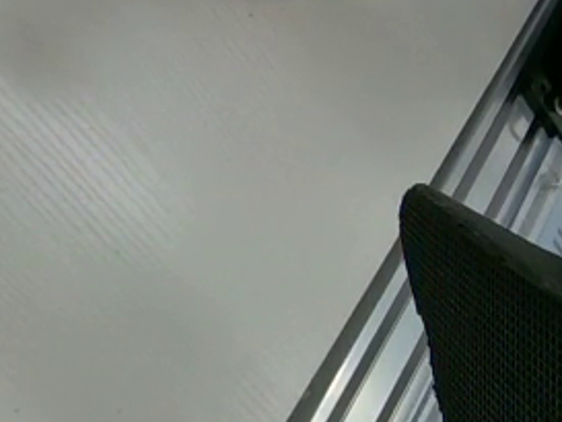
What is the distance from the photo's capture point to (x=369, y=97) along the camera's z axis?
0.470 meters

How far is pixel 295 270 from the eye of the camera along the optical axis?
0.428m

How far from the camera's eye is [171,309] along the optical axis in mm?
376

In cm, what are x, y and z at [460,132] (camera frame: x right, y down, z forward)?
(11.1, -5.0, 52.4)

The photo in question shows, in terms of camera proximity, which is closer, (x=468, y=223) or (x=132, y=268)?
(x=468, y=223)

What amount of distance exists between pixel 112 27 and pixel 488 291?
0.278 meters

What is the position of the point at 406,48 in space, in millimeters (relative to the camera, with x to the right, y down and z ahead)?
(75, -99, 493)

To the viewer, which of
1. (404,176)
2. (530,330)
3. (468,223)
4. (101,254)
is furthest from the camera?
(404,176)

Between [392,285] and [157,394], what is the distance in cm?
16.3

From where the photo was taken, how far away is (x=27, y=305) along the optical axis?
328mm

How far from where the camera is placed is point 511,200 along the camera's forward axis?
0.554m

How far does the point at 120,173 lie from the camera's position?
0.358 metres

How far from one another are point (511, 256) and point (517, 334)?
0.034 ft

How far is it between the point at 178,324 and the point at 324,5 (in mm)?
195

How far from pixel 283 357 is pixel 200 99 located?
0.446ft

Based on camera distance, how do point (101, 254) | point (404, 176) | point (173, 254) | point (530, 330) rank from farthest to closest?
point (404, 176), point (173, 254), point (101, 254), point (530, 330)

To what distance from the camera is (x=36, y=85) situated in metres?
0.330

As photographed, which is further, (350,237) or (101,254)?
(350,237)

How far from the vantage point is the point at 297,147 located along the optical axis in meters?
0.431

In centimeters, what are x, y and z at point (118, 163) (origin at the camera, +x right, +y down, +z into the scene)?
(-7.3, -2.1, 35.8)

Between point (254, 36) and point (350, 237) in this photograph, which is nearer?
point (254, 36)

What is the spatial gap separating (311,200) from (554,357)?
0.341 m

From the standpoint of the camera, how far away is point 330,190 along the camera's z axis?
1.463 feet
